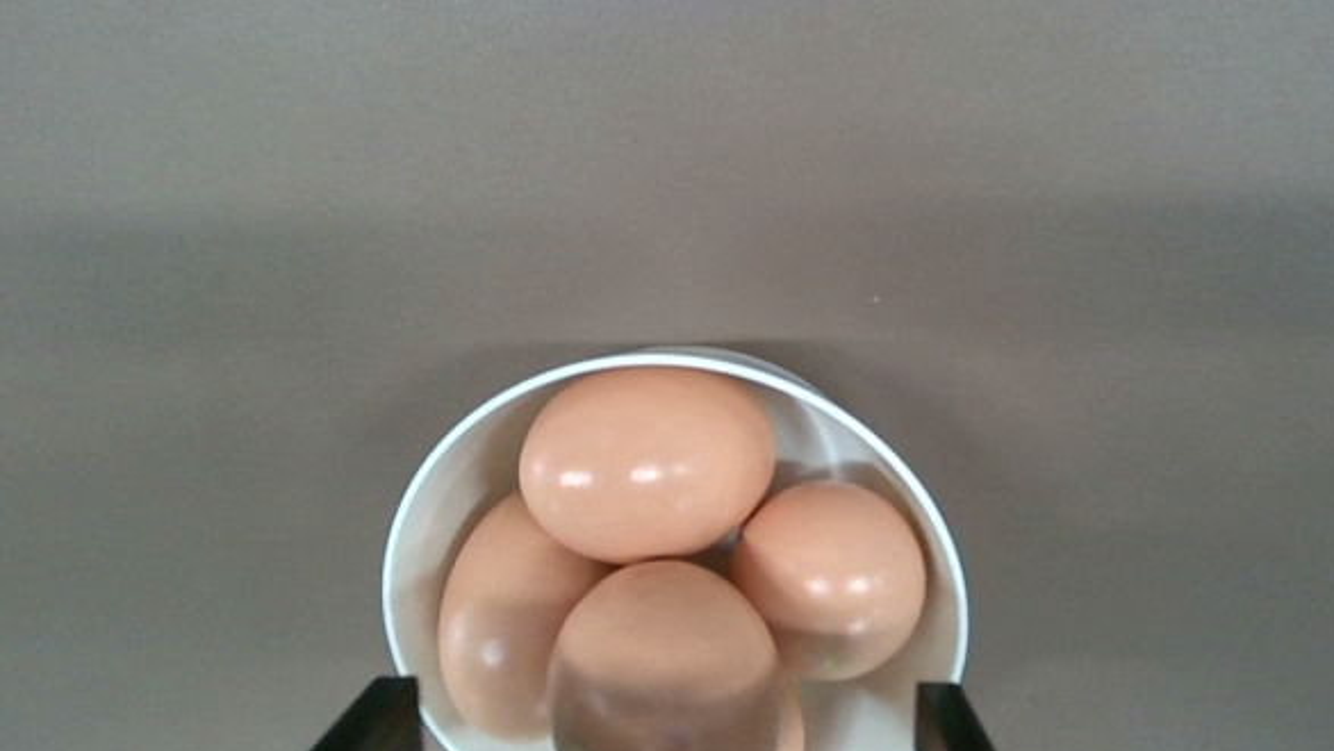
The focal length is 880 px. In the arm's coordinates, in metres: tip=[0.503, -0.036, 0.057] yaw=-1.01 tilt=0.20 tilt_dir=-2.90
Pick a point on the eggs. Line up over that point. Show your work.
Eggs: at (663, 708)
Going straight down, the gripper lands at: (675, 704)
Gap right in the picture ≈ 0.000 m
Gap up in the picture ≈ 0.008 m
Picture right, in the arm's axes = (cos(yaw), sin(yaw)) = (cos(-1.01), sin(-1.01)) = (0.532, -0.847)
Picture up, in the arm's axes = (-sin(yaw), cos(yaw)) = (0.847, 0.532)
Move = gap right · picture right + gap up · picture up = 0.000 · (0.532, -0.847) + 0.008 · (0.847, 0.532) = (0.007, 0.004) m
Goal = tip + move = (0.503, -0.036) + (0.007, 0.004) = (0.510, -0.032) m
Length of the move = √(0.007² + 0.004²) = 0.008 m
Lined up before the move (within 0.02 m)? 0.008 < 0.02, so yes
